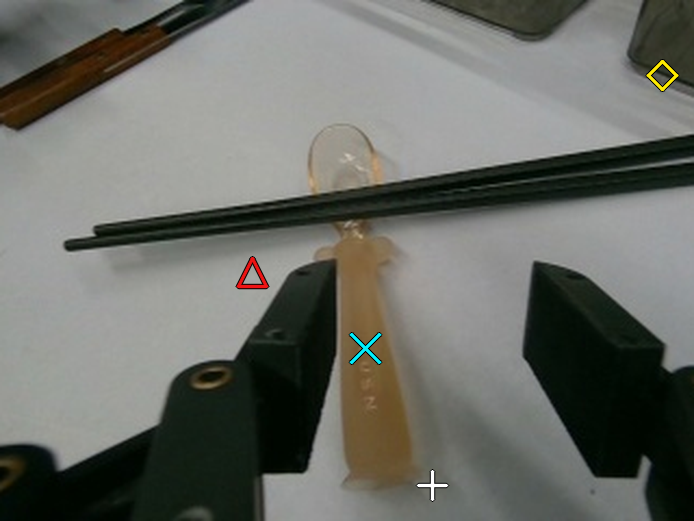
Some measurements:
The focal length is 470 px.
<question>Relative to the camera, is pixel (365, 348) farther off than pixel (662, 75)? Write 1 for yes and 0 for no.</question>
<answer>0</answer>
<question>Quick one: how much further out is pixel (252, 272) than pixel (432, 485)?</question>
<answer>About 0.053 metres further away.</answer>
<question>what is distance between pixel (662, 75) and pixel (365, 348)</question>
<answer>About 0.164 metres.</answer>
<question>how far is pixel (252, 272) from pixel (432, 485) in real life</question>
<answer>Estimated: 0.097 metres.</answer>
